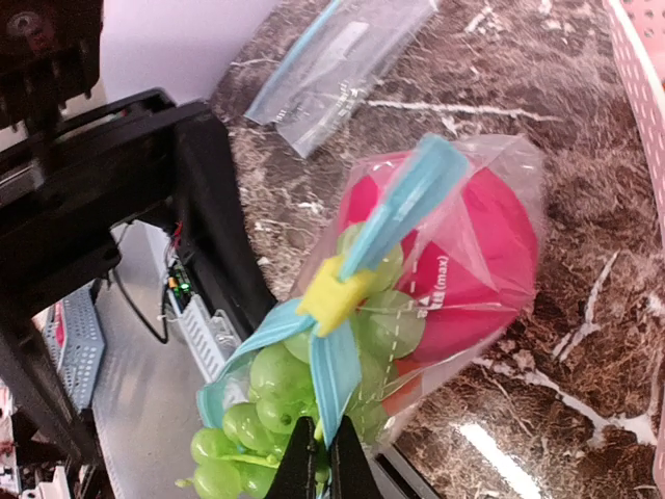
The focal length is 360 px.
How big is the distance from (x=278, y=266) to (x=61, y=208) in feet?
0.757

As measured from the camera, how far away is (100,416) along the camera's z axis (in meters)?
0.528

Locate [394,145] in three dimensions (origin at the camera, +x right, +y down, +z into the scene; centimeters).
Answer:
(5.9, -8.6, 27.9)

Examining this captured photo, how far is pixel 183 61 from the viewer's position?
53.0 cm

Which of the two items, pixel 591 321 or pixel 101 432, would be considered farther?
pixel 101 432

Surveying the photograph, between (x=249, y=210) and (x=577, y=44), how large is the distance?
349 mm

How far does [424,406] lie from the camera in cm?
20.5

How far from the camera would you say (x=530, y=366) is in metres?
0.172

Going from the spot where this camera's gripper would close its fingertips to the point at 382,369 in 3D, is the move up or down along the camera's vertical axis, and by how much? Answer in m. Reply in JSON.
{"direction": "up", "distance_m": 0.019}

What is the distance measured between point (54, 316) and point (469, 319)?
2.993 ft

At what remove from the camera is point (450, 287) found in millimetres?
95

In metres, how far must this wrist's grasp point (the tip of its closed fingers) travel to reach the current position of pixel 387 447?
0.148

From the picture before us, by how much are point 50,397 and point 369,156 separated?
0.275 metres

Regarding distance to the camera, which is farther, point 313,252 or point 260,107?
point 260,107

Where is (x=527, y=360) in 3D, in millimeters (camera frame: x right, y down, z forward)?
(117, 63, 174)

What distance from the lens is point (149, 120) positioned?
0.360 ft

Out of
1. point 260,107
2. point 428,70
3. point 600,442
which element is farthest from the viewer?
point 260,107

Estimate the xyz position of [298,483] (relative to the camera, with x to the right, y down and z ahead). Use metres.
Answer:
(-0.005, 0.047, 0.061)

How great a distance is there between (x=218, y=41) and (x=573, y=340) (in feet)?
2.142

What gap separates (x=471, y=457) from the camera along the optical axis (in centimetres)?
17.5

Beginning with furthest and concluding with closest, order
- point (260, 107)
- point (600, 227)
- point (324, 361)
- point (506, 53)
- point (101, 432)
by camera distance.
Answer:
point (101, 432) → point (260, 107) → point (506, 53) → point (600, 227) → point (324, 361)

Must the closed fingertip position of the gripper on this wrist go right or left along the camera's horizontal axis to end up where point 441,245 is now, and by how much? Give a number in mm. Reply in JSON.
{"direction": "right", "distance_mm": 33}

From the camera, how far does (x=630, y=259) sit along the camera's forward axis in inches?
5.83

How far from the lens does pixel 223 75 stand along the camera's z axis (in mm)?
556

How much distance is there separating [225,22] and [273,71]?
0.207 meters

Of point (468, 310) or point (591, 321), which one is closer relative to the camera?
point (468, 310)

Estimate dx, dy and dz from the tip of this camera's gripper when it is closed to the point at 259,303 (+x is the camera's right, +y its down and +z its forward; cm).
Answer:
(-2.3, -3.3, 3.0)
